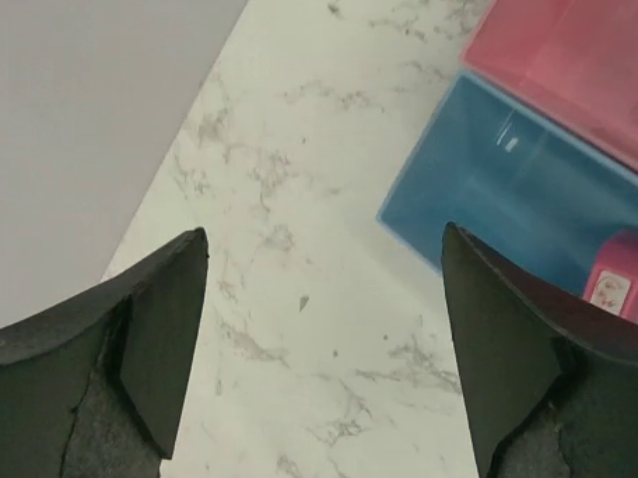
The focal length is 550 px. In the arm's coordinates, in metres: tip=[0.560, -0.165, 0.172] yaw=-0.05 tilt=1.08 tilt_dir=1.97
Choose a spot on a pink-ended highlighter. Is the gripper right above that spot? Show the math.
Pink-ended highlighter: at (631, 263)
Going straight down, the gripper lands at: (523, 218)
Offset right in the image ≈ 0.055 m
Offset up in the image ≈ -0.014 m
Image right, in the arm's axes = (cos(yaw), sin(yaw)) = (cos(-0.05), sin(-0.05)) = (0.999, -0.050)
Image up, in the arm's axes = (-sin(yaw), cos(yaw)) = (0.050, 0.999)
Move = offset right × image right + offset up × image up = 0.055 × (0.999, -0.050) + (-0.014) × (0.050, 0.999) = (0.054, -0.017) m
Target = tip + move = (0.560, -0.165) + (0.054, -0.017) = (0.614, -0.182) m
Length of the move = √(0.054² + (-0.017)²) = 0.057 m
Lined up (within 0.02 m)? 0.057 ≥ 0.02, so no
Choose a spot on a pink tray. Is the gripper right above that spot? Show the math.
Pink tray: at (627, 21)
Going straight down, the gripper lands at: (523, 218)
Offset right in the image ≈ 0.049 m
Offset up in the image ≈ 0.087 m
Image right, in the arm's axes = (cos(yaw), sin(yaw)) = (cos(-0.05), sin(-0.05)) = (0.999, -0.050)
Image up, in the arm's axes = (-sin(yaw), cos(yaw)) = (0.050, 0.999)
Move = offset right × image right + offset up × image up = 0.049 × (0.999, -0.050) + 0.087 × (0.050, 0.999) = (0.053, 0.084) m
Target = tip + move = (0.560, -0.165) + (0.053, 0.084) = (0.613, -0.081) m
Length of the move = √(0.053² + 0.084²) = 0.099 m
Lined up (within 0.02 m)? 0.099 ≥ 0.02, so no
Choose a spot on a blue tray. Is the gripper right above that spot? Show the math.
Blue tray: at (497, 169)
Going straight down, the gripper lands at: (523, 218)
Offset right in the image ≈ -0.012 m
Offset up in the image ≈ 0.023 m
Image right, in the arm's axes = (cos(yaw), sin(yaw)) = (cos(-0.05), sin(-0.05)) = (0.999, -0.050)
Image up, in the arm's axes = (-sin(yaw), cos(yaw)) = (0.050, 0.999)
Move = offset right × image right + offset up × image up = -0.012 × (0.999, -0.050) + 0.023 × (0.050, 0.999) = (-0.011, 0.024) m
Target = tip + move = (0.560, -0.165) + (-0.011, 0.024) = (0.549, -0.141) m
Length of the move = √((-0.011)² + 0.024²) = 0.026 m
Lined up (within 0.02 m)? 0.026 ≥ 0.02, so no
